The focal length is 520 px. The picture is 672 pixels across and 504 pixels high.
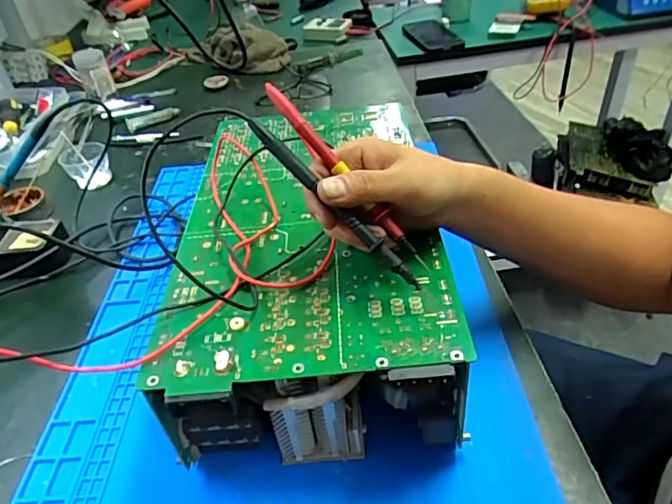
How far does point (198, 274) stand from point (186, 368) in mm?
92

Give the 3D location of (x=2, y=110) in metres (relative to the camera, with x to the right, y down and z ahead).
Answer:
(-0.561, -0.238, 0.883)

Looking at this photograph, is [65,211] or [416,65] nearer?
[65,211]

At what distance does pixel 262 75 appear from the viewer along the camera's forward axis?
1074mm

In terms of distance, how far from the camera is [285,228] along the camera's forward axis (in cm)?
44.0

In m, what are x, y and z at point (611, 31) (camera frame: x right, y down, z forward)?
(0.575, -0.462, 1.093)

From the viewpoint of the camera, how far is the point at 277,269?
0.40 metres

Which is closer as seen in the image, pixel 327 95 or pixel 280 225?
pixel 280 225

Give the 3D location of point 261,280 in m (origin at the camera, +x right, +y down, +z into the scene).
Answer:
(-0.055, 0.021, 0.386)

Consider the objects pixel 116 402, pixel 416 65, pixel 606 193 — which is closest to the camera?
pixel 116 402

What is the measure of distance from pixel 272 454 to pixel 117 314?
250 mm

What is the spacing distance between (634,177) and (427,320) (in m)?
1.19

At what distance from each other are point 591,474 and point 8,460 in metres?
0.46

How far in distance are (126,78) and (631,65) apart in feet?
4.50

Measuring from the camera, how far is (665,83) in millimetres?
1587

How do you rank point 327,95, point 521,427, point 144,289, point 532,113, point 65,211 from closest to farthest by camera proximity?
1. point 521,427
2. point 144,289
3. point 65,211
4. point 327,95
5. point 532,113

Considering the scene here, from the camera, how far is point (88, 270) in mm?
608

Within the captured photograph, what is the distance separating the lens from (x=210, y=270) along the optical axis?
406 millimetres

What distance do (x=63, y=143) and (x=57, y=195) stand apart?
3.25 inches

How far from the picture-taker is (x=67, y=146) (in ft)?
2.56

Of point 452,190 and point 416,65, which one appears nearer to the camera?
point 452,190

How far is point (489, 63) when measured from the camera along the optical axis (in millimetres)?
1103

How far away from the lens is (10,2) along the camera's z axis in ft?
3.39
